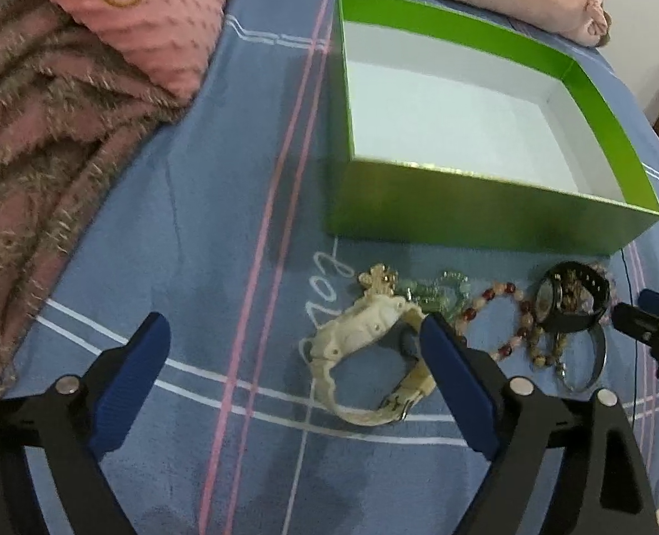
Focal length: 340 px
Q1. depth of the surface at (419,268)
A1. 8.2 in

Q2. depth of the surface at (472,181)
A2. 6.0 in

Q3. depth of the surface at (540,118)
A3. 11.9 in

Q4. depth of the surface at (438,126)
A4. 10.3 in

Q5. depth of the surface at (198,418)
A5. 6.1 in

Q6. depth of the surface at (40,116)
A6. 5.2 in

